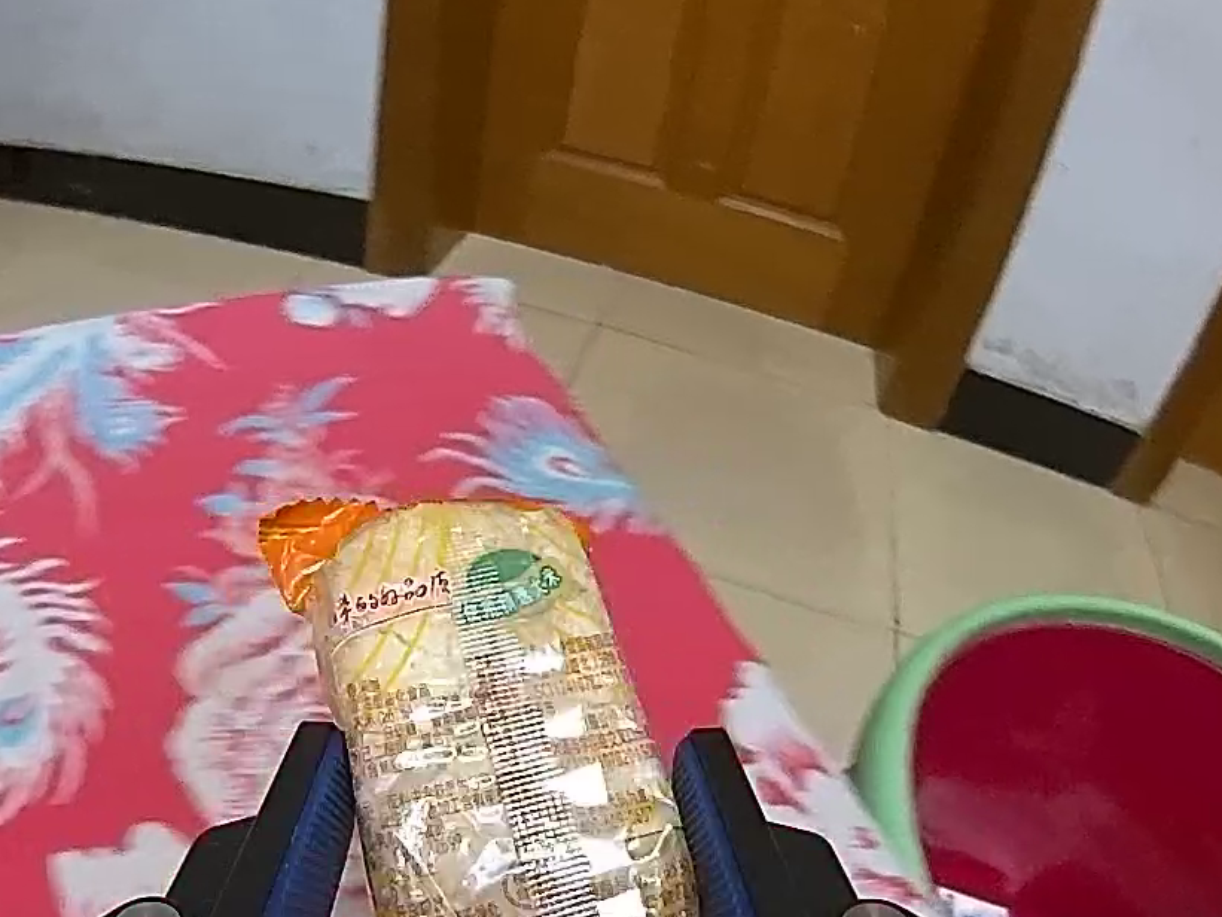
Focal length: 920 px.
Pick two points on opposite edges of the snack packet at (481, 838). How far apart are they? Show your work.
Physical size ≈ 3.8 cm
Endpoints: (364, 862), (671, 801)
Apparent size = sqrt((671 - 364)^2 + (862 - 801)^2) = 313 px
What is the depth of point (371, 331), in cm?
38.5
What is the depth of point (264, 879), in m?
0.086
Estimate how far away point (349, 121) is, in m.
1.383
